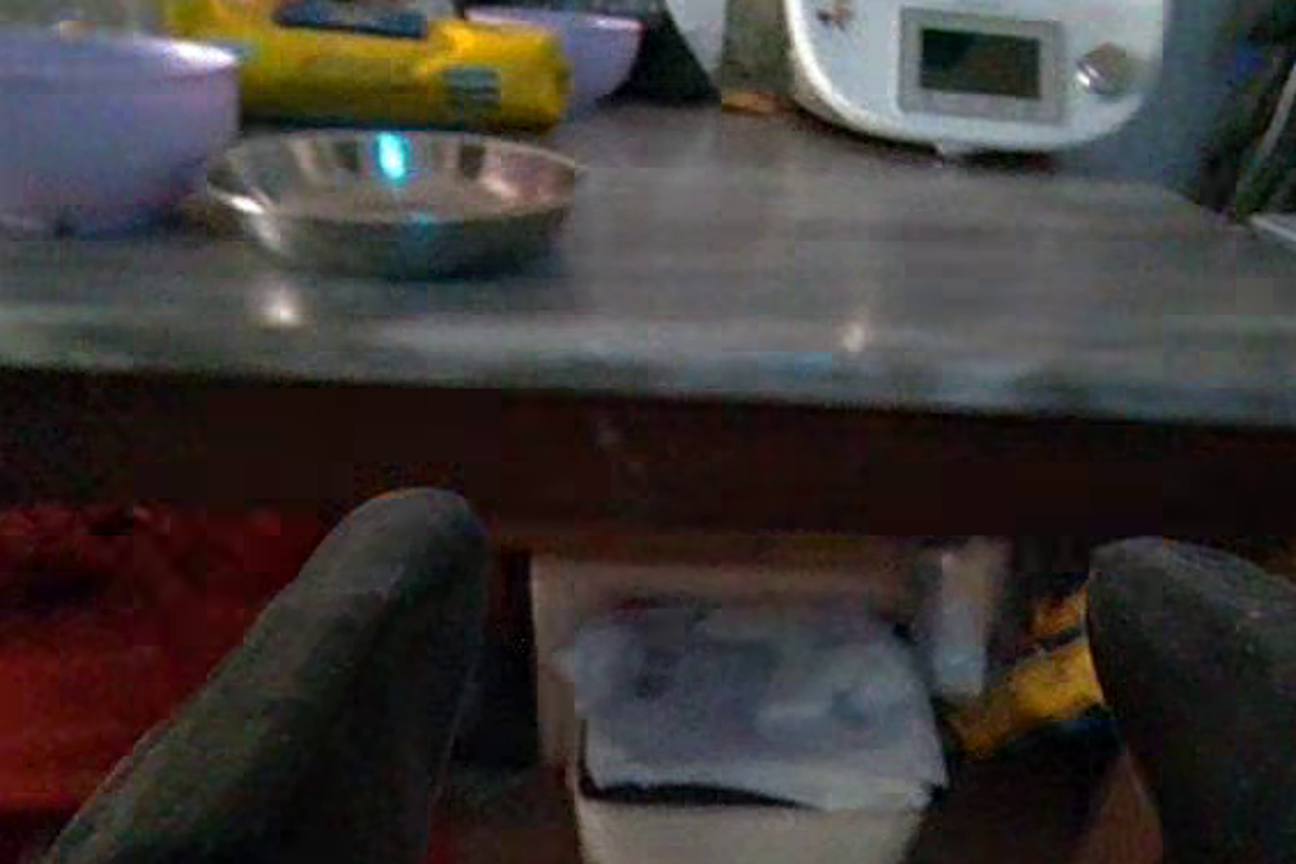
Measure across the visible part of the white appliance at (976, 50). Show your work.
Physical size ~ 27.2 cm
Opposite edges: (793, 50), (1161, 50)
Apparent size = 1161 - 793 = 368 px
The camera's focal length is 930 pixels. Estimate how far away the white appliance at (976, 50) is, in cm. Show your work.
Depth = focal length * physical size / apparent size = 930 * 27.2 / 368 = 68.7 cm
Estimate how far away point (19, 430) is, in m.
0.353
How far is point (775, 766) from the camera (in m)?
0.771
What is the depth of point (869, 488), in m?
0.396
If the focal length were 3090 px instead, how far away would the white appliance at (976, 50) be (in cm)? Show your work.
Depth = focal length * physical size / apparent size = 3090 * 27.2 / 368 = 228.4 cm
